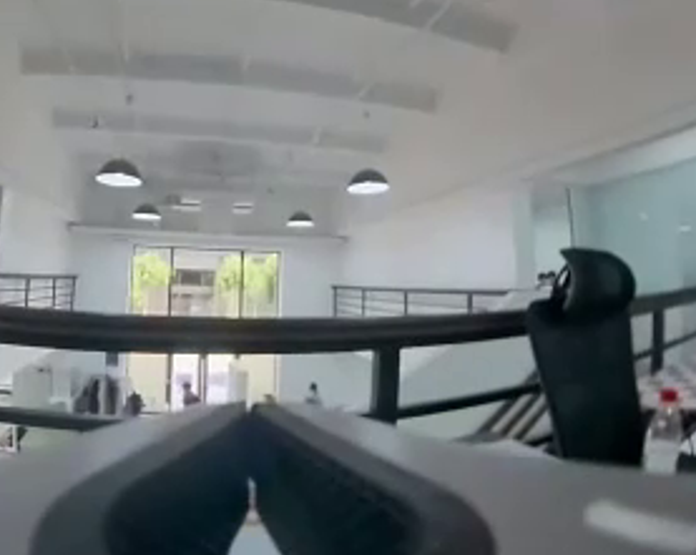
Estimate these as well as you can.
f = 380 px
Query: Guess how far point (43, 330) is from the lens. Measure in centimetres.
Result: approximately 60.2 cm
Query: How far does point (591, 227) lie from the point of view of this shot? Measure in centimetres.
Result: approximately 502.8 cm
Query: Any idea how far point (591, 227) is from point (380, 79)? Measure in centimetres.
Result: approximately 343.8 cm
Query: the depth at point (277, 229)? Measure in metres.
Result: approximately 6.221 m
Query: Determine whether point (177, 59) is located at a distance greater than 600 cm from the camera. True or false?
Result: false
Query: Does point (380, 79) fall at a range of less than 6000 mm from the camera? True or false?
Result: true
